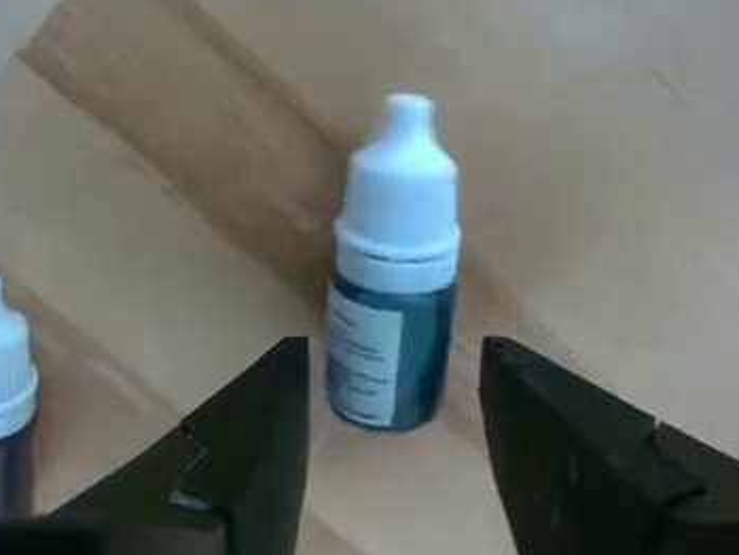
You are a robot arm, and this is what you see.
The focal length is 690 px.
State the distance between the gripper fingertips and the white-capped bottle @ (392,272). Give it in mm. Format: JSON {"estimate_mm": 24}
